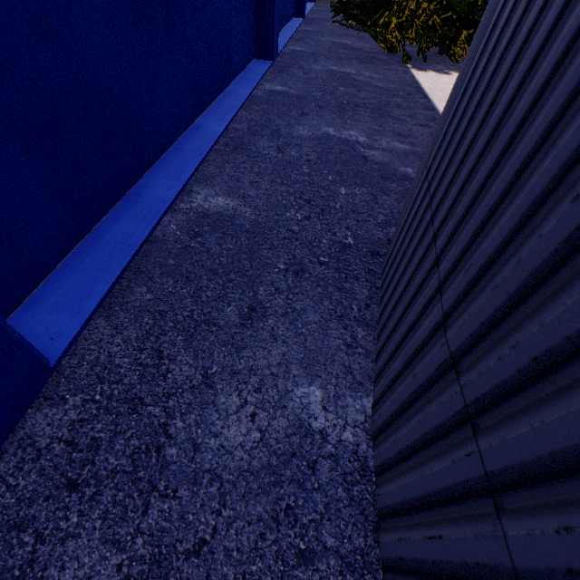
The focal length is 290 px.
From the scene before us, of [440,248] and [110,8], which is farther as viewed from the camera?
[110,8]

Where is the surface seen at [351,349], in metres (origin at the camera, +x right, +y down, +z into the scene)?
(0.45, 0.44, 2.15)

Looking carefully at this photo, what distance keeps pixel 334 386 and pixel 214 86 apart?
5674mm

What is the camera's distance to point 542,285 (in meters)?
0.70

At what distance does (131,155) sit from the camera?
314 cm

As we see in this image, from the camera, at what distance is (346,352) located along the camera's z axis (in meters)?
2.13

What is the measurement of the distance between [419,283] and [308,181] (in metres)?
2.62

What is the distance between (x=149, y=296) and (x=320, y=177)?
267 cm

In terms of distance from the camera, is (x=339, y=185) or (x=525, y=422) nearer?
(x=525, y=422)

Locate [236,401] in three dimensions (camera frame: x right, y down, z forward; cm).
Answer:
(-33, 71, 183)

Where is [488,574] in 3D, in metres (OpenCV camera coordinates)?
(0.51, 0.73, 0.74)

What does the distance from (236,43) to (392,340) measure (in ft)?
23.9

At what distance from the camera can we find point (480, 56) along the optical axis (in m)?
1.51

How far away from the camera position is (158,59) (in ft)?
11.1

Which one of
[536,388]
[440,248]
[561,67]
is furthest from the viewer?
[440,248]

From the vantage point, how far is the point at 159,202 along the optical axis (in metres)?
3.10

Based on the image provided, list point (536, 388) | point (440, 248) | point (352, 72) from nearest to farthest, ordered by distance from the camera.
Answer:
point (536, 388)
point (440, 248)
point (352, 72)

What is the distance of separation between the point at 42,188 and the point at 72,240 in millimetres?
481

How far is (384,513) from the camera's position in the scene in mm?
1421

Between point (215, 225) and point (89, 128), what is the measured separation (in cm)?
130

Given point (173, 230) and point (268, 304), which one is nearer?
point (268, 304)

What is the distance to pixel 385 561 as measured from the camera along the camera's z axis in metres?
1.34

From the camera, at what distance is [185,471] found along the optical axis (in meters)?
1.56
